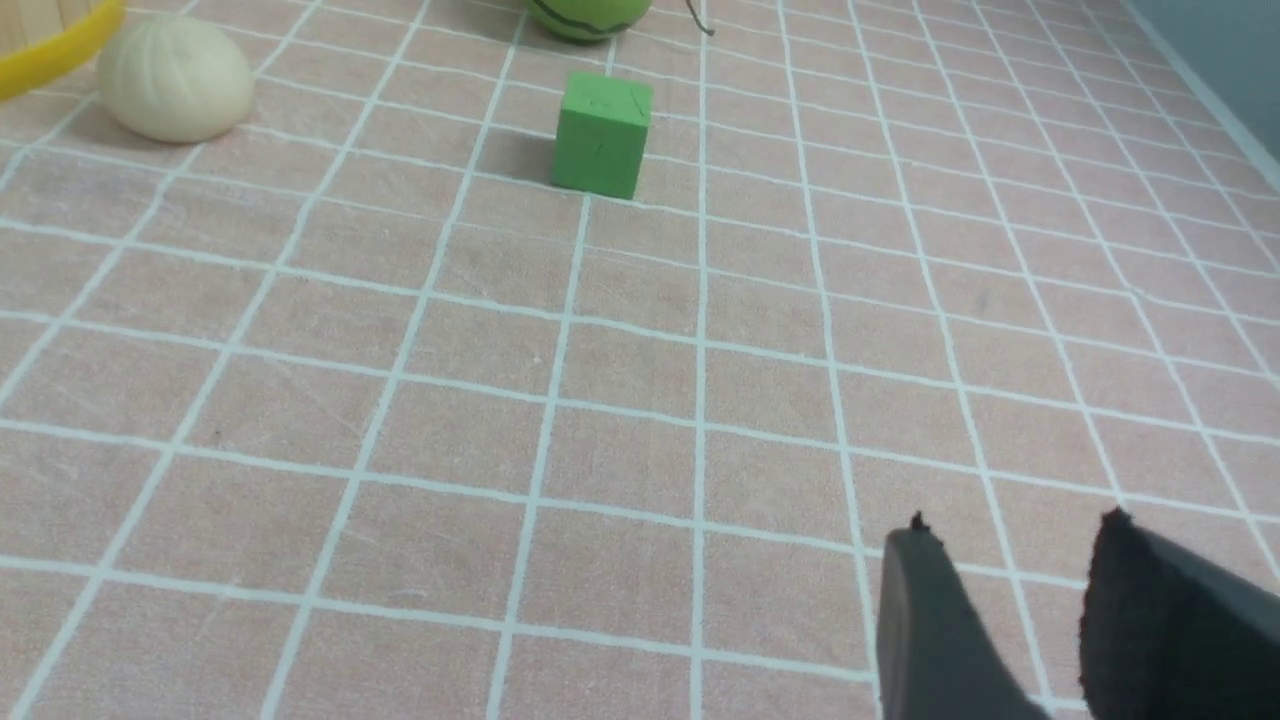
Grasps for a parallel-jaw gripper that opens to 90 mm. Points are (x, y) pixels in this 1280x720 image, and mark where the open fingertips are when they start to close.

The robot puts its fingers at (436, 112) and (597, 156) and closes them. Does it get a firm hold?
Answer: No

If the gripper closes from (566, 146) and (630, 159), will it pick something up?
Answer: No

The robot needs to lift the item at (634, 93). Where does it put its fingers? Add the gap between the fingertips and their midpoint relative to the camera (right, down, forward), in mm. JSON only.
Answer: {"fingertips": [[531, 139], [664, 166]], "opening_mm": 56, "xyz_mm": [-25, -93, 377]}

